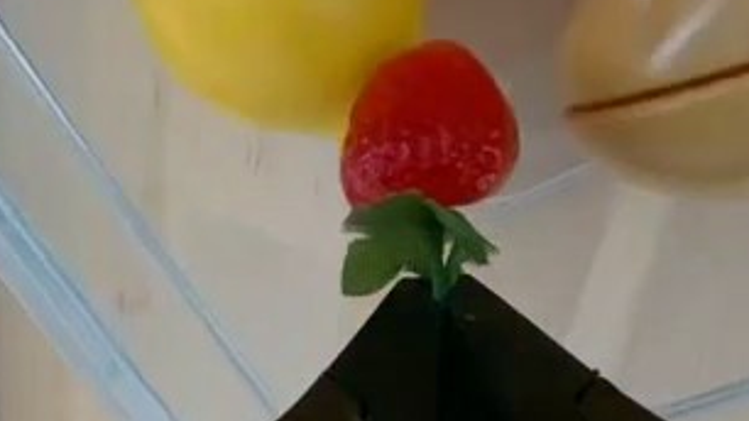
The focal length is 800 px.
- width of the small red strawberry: 0.02 metres
